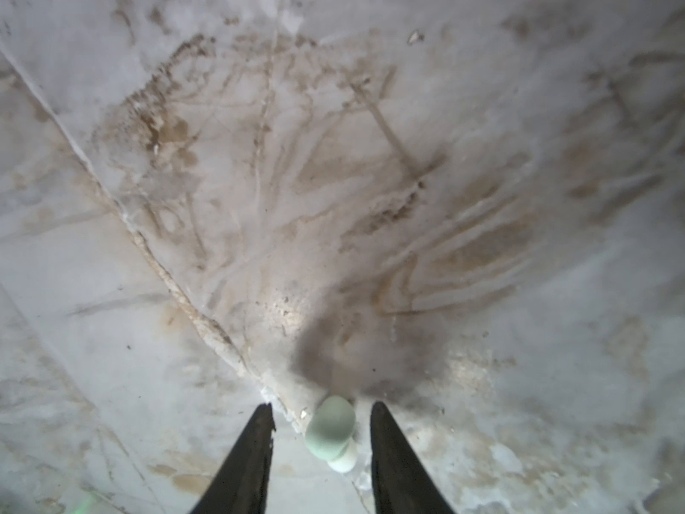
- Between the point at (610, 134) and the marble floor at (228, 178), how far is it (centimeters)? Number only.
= 11.3
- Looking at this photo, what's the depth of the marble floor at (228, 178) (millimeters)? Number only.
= 98
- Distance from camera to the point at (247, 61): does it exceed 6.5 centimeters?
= yep
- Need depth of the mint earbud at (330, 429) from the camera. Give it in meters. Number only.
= 0.102
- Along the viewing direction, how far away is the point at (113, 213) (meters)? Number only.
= 0.108
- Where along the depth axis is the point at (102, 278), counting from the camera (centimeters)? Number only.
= 11.6
